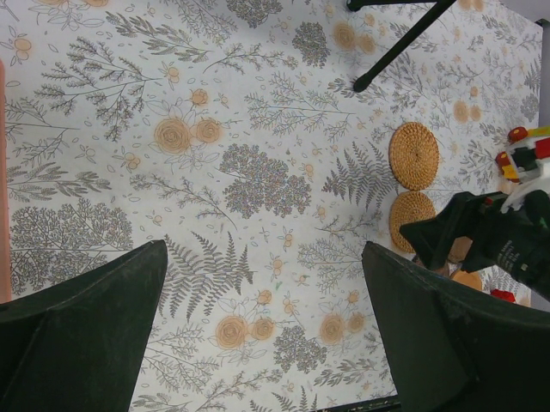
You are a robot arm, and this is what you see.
Say the depth of point [259, 112]. (in m) Reply in plain English. -> It's about 0.417 meters away.
Assess if point [262, 121] is at a larger distance from the camera than point [117, 148]. Answer yes or no. -> yes
What's the camera's distance to point [236, 258]? (in m) Reply in plain English. -> Somewhere near 0.404 meters.
Compute the depth of point [244, 233] in camera coordinates. (in m) Reply in plain English. -> It's about 0.408 meters away.
Which one is closer up, point [451, 23] or point [491, 355]? Reply in plain English. -> Pretty sure it's point [491, 355].
